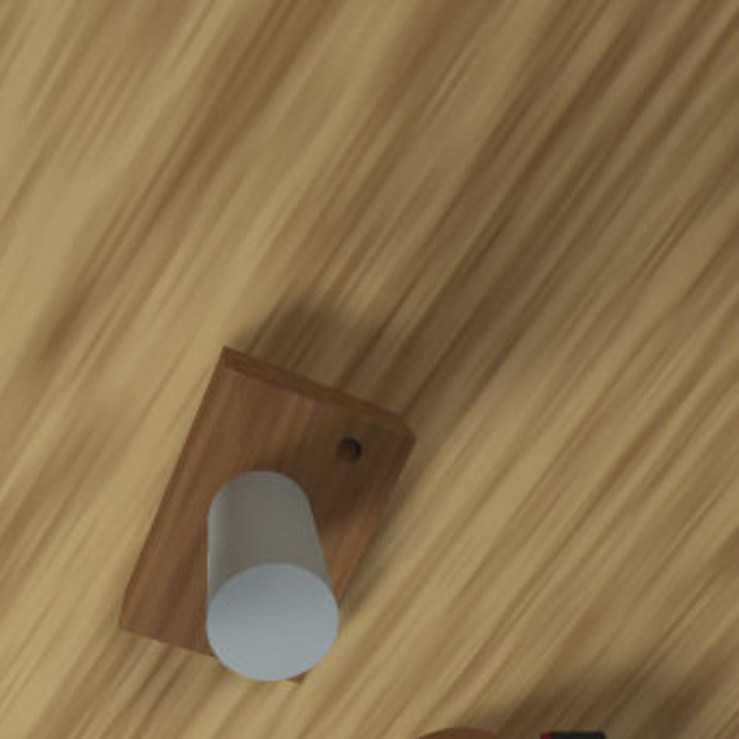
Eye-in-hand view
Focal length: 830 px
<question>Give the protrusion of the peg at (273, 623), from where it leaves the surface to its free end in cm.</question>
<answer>5.0</answer>
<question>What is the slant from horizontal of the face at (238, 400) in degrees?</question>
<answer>0</answer>
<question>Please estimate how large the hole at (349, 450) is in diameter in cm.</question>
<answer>0.6</answer>
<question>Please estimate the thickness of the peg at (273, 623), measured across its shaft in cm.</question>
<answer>2.6</answer>
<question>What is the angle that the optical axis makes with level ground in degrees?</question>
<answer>73</answer>
